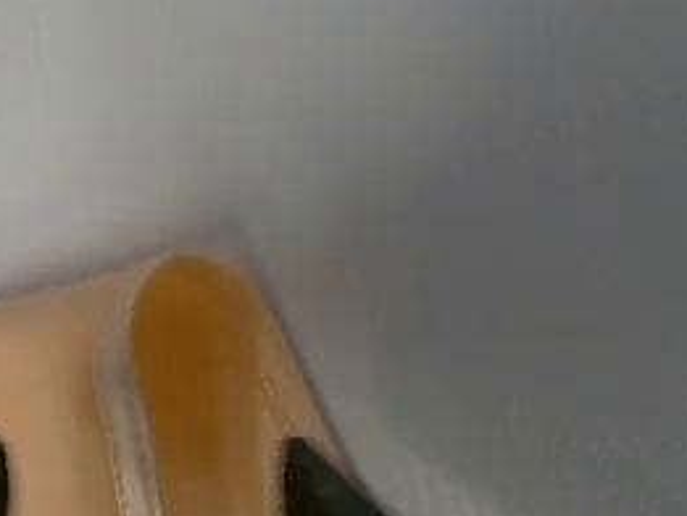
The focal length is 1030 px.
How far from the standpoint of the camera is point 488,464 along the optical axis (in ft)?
0.51

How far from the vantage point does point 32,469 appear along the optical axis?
200mm

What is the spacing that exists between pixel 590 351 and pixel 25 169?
0.11 m

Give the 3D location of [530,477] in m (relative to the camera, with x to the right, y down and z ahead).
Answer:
(0.026, 0.032, 0.152)

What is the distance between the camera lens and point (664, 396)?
0.466 feet

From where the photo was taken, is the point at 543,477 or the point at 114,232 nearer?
the point at 543,477

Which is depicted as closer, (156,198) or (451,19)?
(451,19)

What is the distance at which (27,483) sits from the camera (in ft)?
0.66

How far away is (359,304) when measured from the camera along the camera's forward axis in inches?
6.42

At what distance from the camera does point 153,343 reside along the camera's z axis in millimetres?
179

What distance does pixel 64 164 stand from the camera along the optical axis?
0.19 m

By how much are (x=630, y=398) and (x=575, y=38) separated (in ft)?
0.16

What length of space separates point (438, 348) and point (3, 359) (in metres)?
0.09

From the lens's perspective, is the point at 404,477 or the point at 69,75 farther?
the point at 69,75

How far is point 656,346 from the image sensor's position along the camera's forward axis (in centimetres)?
14.2

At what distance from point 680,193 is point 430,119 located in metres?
0.04

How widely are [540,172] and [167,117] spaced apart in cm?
6.6

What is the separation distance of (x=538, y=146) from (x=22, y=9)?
0.340 feet

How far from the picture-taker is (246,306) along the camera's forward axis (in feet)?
0.56

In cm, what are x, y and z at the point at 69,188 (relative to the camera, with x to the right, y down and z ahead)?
(-5.2, -1.3, 19.2)

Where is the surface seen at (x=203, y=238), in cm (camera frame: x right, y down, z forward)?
(-2.4, -0.3, 17.7)
